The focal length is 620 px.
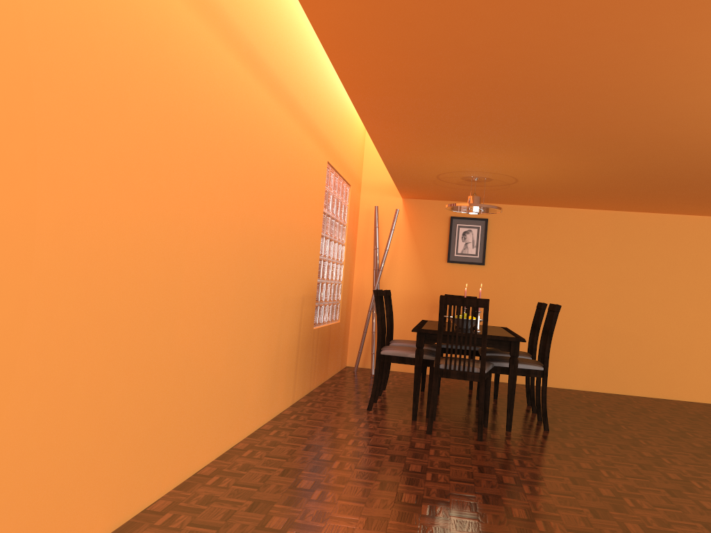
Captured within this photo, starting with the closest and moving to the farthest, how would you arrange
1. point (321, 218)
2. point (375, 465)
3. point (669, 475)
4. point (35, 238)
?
1. point (35, 238)
2. point (375, 465)
3. point (669, 475)
4. point (321, 218)

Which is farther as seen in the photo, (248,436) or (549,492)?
(248,436)

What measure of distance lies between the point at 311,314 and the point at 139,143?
8.66 ft

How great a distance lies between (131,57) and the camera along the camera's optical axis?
1.80 m

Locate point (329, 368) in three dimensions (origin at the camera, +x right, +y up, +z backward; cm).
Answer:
(-22, -87, -524)

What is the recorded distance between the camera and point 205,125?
2.36 m

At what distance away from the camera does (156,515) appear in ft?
6.74

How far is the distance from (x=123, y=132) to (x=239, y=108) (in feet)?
3.18

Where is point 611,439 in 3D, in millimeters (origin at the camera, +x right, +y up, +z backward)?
(1570, -1063, -3778)

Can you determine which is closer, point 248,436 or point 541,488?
point 541,488

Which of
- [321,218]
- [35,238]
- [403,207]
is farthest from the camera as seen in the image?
[403,207]

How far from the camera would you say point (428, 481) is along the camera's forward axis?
2659 millimetres

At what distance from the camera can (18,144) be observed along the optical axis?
1.37 m

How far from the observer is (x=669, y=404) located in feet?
17.7

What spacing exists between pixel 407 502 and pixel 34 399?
4.75ft

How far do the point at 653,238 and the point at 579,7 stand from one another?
4.45m

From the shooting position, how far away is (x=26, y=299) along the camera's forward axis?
1.44 m

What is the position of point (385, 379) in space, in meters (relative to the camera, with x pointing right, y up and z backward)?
(0.24, -0.90, -4.90)

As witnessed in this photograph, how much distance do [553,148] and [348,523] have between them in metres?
2.49

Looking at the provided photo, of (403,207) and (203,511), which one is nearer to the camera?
(203,511)

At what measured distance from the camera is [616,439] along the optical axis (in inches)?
149

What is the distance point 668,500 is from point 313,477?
154cm

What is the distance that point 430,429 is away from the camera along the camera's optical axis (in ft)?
11.6
